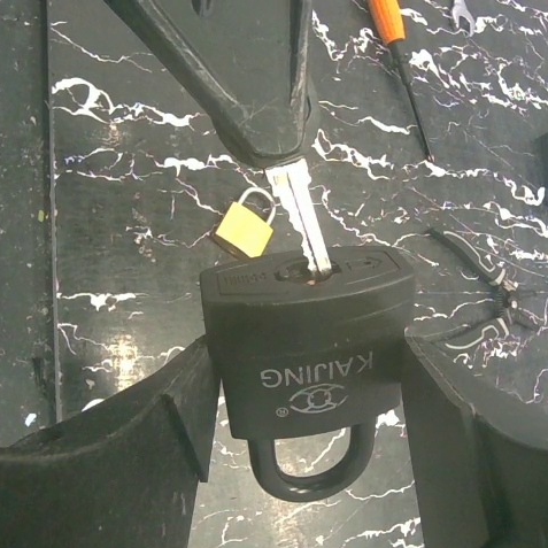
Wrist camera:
The black padlock width? (Unit: millimeters) A rough figure will do. Number only.
=> 48
How far does the camera sit from the silver key at x=290, y=178? (Unit: millimeters) A rough figure will do. Number only.
=> 124
I want to know how far the black padlock is from the camera. (Unit: millimeters) A rough figure will do. Number only.
=> 124
